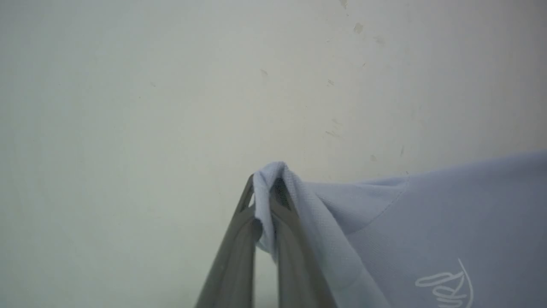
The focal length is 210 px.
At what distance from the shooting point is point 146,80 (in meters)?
0.37

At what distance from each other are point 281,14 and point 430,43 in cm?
27.3

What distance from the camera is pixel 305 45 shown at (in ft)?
1.23

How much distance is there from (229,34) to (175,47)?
9.8cm

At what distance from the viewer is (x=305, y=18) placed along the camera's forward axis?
37.1 cm

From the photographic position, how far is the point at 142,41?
0.36m

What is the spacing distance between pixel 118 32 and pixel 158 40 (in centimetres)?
7.0

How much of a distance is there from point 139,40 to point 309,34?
29.8 cm

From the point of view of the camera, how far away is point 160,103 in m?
0.38

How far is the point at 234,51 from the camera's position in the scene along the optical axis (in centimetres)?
37.2

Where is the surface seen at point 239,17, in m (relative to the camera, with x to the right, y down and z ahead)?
(-0.056, -0.228, 0.364)

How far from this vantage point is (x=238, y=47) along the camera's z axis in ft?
1.22

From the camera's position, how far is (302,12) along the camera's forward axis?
36.9 cm

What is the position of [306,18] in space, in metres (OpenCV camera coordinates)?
(0.061, -0.232, 0.371)

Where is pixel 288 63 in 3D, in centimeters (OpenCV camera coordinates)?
(3.0, -15.3, 37.9)

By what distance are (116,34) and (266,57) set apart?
0.858ft

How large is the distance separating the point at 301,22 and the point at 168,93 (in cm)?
26.9

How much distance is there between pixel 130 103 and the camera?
1.224 ft
